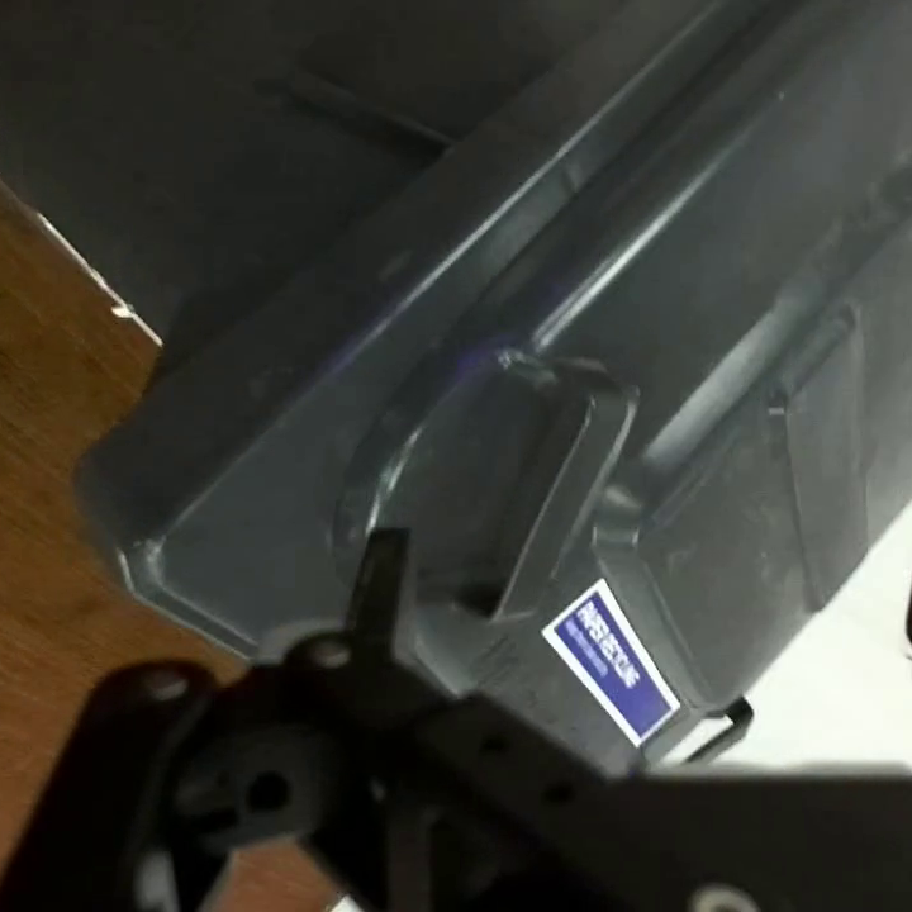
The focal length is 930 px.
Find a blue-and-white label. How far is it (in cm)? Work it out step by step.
Location: (611, 663)
Edges: (587, 689), (642, 645)
Apparent size = √((642 − 587)² + (689 − 645)²) = 70 px
Actual size ≈ 3.4 cm
Depth = focal length × actual size ÷ apparent size = 930 × 3.4 ÷ 70 = 45.2 cm
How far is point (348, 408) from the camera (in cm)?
29.9
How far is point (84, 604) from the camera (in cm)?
150.0
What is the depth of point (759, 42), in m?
0.337
